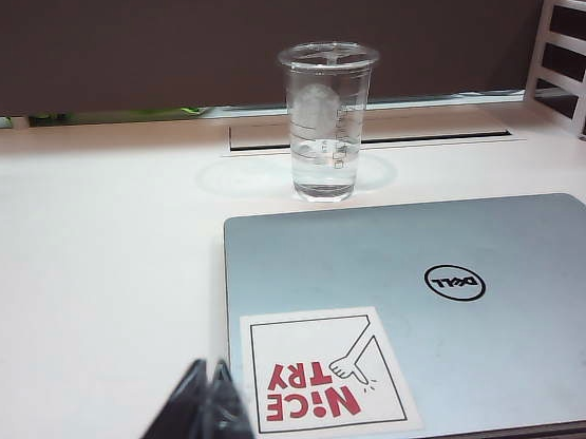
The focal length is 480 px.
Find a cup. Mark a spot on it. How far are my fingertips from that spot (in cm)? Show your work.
Where the fingertips would meet: pixel (210, 379), depth ≈ 9.5 cm
Cup: pixel (327, 122), depth ≈ 44.8 cm
Ahead = object depth - fingertip depth = 44.8 - 9.5 = 35.3 cm
Right of the fingertips ≈ 7.5 cm
Down from the fingertips ≈ -9.8 cm
Total distance = √(ahead² + right² + down²) = √(35.3² + 7.5² + (-9.8)²) = 37.4 cm
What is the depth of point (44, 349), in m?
0.32
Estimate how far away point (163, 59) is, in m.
0.69
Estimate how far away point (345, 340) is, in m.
0.29
